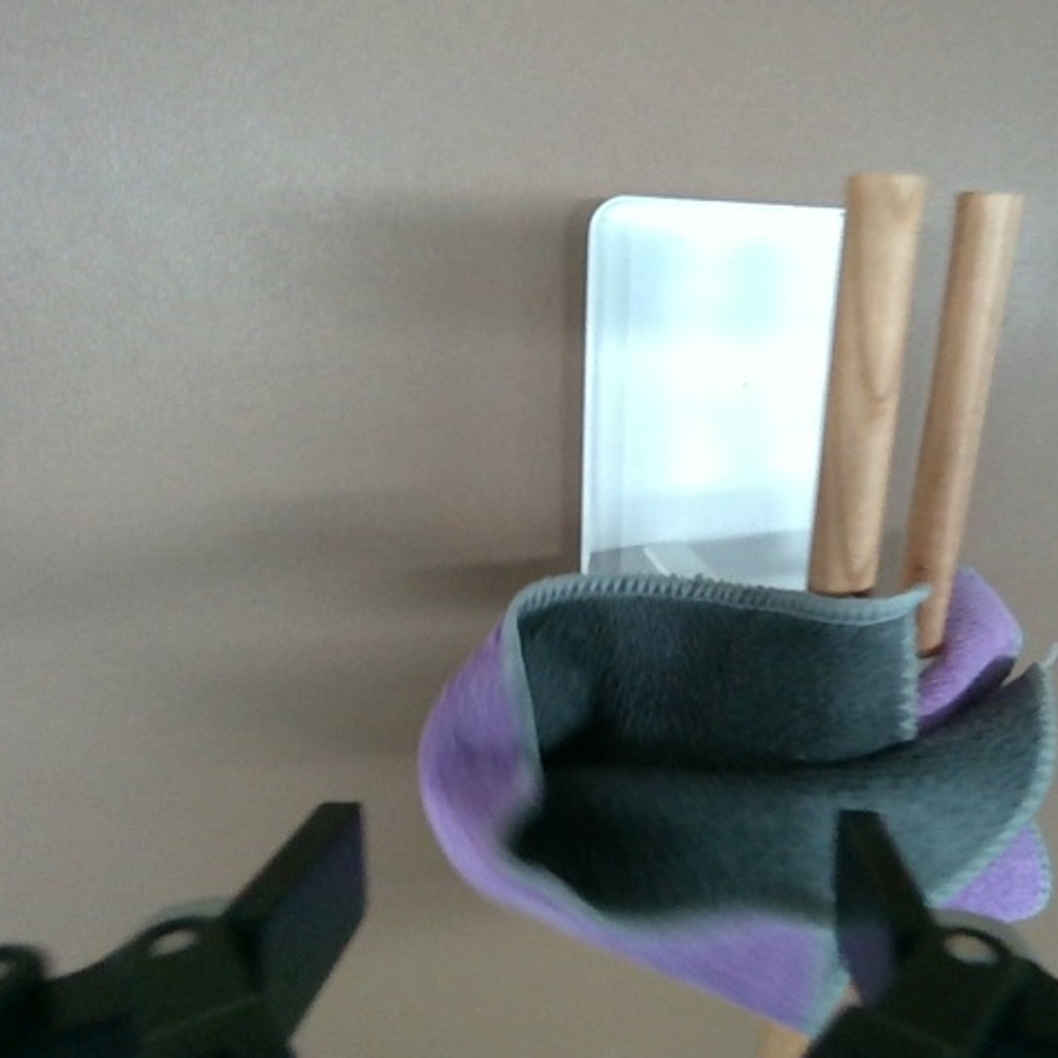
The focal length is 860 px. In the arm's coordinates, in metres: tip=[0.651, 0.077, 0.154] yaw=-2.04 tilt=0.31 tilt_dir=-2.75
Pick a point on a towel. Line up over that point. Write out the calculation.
Towel: pixel (641, 763)
Where the gripper would land: (584, 801)
Offset right in the image ≈ 0.015 m
Offset up in the image ≈ 0.002 m
Image right, in the arm's axes = (cos(yaw), sin(yaw)) = (cos(-2.04), sin(-2.04)) = (-0.452, -0.892)
Image up, in the arm's axes = (-sin(yaw), cos(yaw)) = (0.892, -0.452)
Move = offset right × image right + offset up × image up = 0.015 × (-0.452, -0.892) + 0.002 × (0.892, -0.452) = (-0.005, -0.014) m
Target = tip + move = (0.651, 0.077) + (-0.005, -0.014) = (0.646, 0.063) m
Distance to move = √((-0.005)² + (-0.014)²) = 0.015 m
Lined up before the move (within 0.02 m)? 0.015 < 0.02, so yes
